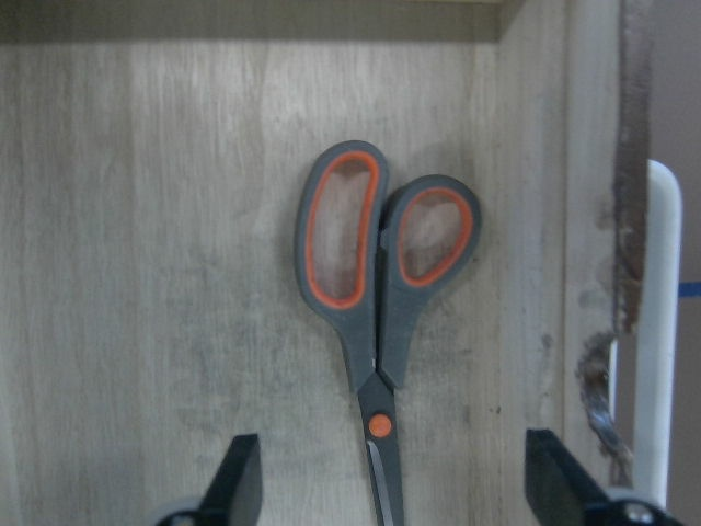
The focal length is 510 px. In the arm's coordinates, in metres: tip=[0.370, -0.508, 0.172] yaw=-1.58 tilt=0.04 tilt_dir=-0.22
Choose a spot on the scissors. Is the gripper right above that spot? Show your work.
Scissors: pixel (374, 315)
Going straight down, the gripper lands at: (380, 391)
Offset right in the picture ≈ -0.001 m
Offset up in the picture ≈ 0.034 m
Picture right, in the arm's axes = (cos(yaw), sin(yaw)) = (cos(-1.58), sin(-1.58)) = (-0.009, -1.000)
Picture up, in the arm's axes = (-sin(yaw), cos(yaw)) = (1.000, -0.009)
Move = offset right × picture right + offset up × picture up = -0.001 × (-0.009, -1.000) + 0.034 × (1.000, -0.009) = (0.034, 0.001) m
New position = tip + move = (0.370, -0.508) + (0.034, 0.001) = (0.404, -0.507) m
Length of the move = √(0.034² + 0.001²) = 0.034 m
Lined up (within 0.02 m)? 0.034 ≥ 0.02, so no
